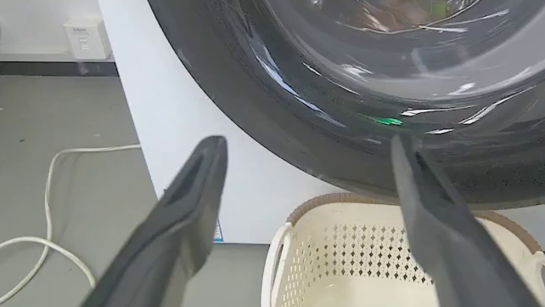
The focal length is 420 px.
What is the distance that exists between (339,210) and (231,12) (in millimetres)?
288

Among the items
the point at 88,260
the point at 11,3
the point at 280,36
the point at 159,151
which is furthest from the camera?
the point at 11,3

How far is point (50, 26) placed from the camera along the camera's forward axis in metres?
1.10

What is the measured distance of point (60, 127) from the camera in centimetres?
99.9

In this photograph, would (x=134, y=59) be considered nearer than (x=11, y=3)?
Yes

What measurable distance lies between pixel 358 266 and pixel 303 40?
340 millimetres

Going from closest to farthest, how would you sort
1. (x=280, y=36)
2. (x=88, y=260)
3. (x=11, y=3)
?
(x=280, y=36) < (x=88, y=260) < (x=11, y=3)

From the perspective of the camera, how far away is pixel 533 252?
45.2cm

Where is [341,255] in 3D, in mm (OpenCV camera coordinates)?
(98, 144, 592)

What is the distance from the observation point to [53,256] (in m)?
0.71

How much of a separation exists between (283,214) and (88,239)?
1.161ft

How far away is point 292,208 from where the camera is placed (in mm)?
585

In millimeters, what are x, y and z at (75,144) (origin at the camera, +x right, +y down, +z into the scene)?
(-424, -21, 941)

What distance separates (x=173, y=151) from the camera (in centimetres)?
54.3

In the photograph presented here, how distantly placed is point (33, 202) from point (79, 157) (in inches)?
5.06

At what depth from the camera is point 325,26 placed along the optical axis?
1.414 ft

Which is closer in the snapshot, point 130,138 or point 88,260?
point 88,260

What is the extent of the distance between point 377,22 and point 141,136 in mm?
314

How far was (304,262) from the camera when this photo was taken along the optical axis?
0.56 m

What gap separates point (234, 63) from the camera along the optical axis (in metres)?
0.41

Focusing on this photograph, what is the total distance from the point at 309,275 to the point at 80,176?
1.714 ft

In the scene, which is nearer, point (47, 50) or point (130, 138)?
point (130, 138)

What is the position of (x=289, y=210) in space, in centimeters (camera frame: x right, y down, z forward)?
(2.4, 7.9, 58.8)
